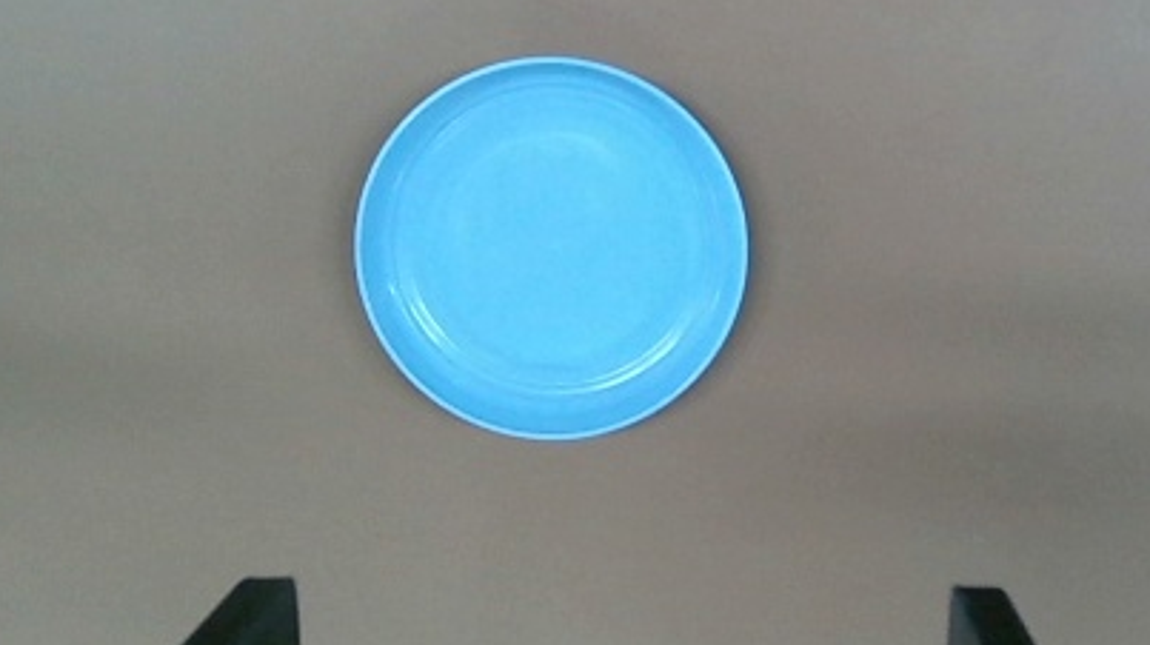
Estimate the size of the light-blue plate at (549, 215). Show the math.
True span ≈ 19.7 cm
Opposite edges: (358, 248), (746, 248)
Span in the image = 746 - 358 = 388 px
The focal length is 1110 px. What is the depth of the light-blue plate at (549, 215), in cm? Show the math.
Distance from the camera = focal length · true span / span in the image = 1110 · 19.7 / 388 = 56.4 cm
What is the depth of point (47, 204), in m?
0.568
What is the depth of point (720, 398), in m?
0.599
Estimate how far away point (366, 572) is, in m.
0.607
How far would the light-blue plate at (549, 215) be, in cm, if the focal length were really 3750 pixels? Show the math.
Distance from the camera = focal length · true span / span in the image = 3750 · 19.7 / 388 = 190.4 cm
